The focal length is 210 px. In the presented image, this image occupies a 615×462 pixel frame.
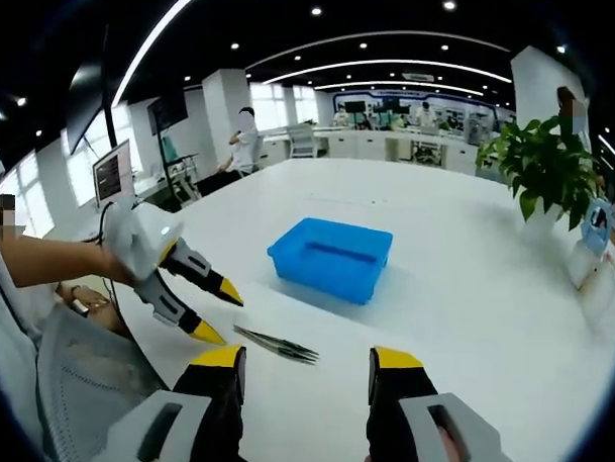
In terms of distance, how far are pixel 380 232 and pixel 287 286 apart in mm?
171

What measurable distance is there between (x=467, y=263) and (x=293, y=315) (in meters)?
0.321

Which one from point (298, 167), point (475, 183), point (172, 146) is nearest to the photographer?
point (475, 183)

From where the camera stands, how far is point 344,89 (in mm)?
5053

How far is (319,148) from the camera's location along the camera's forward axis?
9.371 ft

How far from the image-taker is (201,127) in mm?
3621

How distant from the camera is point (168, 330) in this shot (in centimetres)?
25.4

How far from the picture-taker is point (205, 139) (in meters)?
3.756

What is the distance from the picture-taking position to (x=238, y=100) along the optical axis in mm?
3253

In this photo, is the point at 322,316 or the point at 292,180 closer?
the point at 322,316

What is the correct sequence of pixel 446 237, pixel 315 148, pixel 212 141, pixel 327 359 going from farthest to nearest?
pixel 212 141, pixel 315 148, pixel 446 237, pixel 327 359

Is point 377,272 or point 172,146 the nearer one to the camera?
point 377,272

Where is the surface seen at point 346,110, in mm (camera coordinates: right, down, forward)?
(884, -2724, 4229)

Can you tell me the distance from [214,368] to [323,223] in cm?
32.9

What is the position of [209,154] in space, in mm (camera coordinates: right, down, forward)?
(-2021, -1622, 3918)

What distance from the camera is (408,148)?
378.6 centimetres

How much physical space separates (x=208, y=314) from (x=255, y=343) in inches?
3.87

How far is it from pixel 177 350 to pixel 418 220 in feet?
1.766

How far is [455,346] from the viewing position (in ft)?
0.615

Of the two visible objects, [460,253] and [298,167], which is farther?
[298,167]

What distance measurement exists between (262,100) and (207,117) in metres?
1.425

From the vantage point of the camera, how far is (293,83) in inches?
193.81

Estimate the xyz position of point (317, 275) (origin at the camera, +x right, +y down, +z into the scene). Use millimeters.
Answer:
(14, 62, 292)
